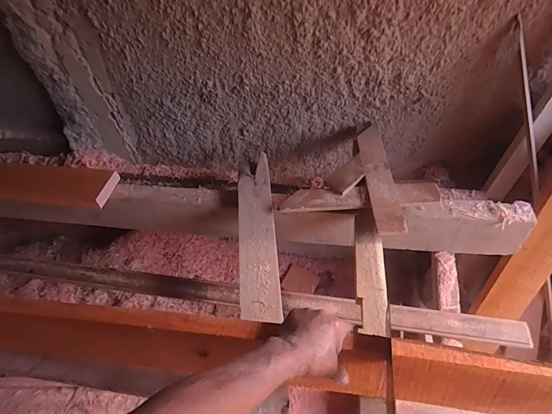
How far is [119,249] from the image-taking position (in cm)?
133.4

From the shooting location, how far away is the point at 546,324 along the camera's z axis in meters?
1.031

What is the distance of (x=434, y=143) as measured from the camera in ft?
3.370

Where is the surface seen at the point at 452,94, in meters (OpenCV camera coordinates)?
(0.448, -0.286, 0.903)

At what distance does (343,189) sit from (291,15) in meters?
0.413

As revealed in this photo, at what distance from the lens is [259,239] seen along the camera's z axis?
30.97 inches

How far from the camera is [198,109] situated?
1.026m

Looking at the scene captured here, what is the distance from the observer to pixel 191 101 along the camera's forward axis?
1009mm

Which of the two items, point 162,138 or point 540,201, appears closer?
point 540,201

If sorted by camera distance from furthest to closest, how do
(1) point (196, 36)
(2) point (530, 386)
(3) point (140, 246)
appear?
(3) point (140, 246), (1) point (196, 36), (2) point (530, 386)

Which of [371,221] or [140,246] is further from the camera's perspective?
[140,246]

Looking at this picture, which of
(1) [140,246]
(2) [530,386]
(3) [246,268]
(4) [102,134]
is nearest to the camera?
(2) [530,386]

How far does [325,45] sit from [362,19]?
97 millimetres

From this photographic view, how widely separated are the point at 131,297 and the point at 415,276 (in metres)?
1.055

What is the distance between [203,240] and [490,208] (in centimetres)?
100.3

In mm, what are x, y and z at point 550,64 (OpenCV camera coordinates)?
(632, -327, 817)

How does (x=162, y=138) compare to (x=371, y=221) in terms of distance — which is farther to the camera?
(x=162, y=138)

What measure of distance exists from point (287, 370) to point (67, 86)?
98.3 centimetres

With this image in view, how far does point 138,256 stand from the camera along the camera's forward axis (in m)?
1.344

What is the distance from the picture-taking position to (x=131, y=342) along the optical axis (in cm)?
73.1

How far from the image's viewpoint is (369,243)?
2.464 feet

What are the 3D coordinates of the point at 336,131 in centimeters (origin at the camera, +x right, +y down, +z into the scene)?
(17.5, -22.0, 103.1)

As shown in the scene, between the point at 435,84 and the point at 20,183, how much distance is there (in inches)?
48.85
